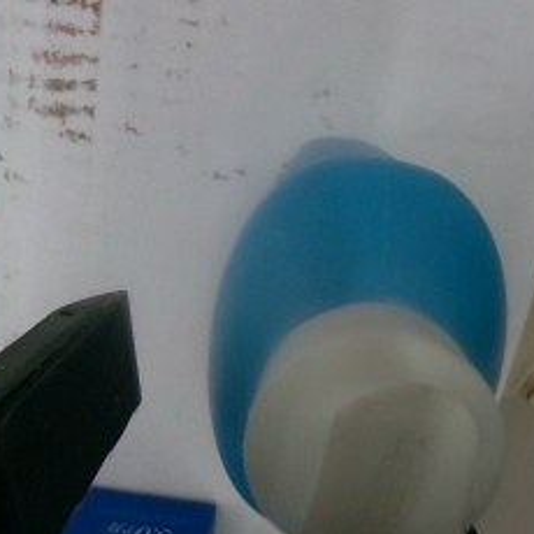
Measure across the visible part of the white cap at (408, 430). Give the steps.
Real size ≈ 3.0 cm
Edge pixels: (247, 430), (502, 430)
Apparent size = 502 - 247 = 255 px
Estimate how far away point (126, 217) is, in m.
0.243
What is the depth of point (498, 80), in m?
0.230
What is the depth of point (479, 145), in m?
0.237
